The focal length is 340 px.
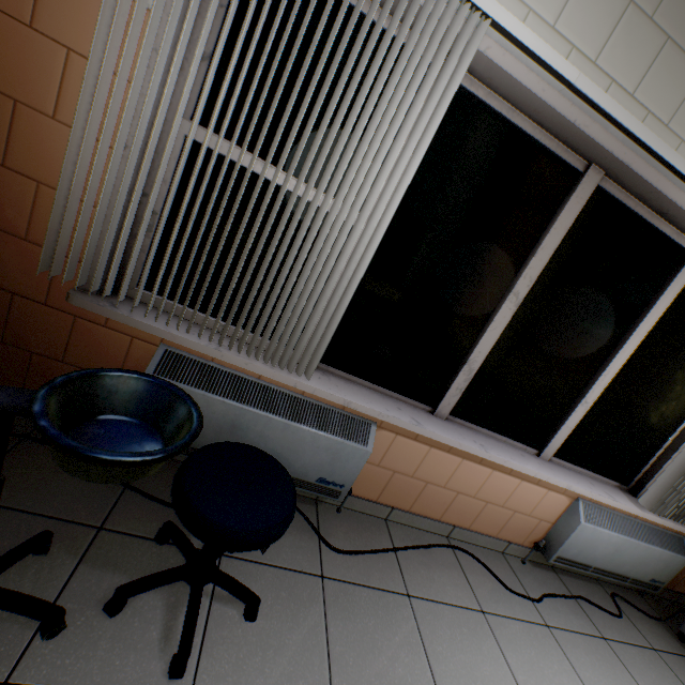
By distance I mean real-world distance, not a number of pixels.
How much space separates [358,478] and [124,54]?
225 centimetres

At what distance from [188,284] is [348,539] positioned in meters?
1.64

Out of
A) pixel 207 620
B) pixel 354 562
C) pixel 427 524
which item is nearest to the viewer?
pixel 207 620

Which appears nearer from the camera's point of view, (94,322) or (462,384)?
(94,322)

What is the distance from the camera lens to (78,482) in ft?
5.00

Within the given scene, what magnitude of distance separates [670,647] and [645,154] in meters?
3.29

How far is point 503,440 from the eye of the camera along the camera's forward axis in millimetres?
2379

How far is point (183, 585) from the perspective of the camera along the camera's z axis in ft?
4.42

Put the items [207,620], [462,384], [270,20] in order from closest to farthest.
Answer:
[207,620], [270,20], [462,384]

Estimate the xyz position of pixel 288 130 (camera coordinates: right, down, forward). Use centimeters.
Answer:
(-25, -99, 159)

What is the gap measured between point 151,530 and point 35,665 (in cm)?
51

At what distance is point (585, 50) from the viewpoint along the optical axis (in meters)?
1.48

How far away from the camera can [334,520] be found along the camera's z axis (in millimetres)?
2027

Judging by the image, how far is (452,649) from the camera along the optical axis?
5.37 feet

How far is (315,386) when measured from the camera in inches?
69.1

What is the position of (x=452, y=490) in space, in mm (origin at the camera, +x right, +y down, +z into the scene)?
(724, 978, 2260)

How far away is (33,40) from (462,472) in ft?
9.45

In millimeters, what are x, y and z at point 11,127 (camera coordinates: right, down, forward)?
(-1268, -822, 1312)

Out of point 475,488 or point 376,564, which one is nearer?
point 376,564

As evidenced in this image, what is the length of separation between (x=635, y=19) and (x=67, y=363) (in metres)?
2.97

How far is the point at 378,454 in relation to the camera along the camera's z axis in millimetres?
2076

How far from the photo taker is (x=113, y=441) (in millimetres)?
962

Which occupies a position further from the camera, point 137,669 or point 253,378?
point 253,378
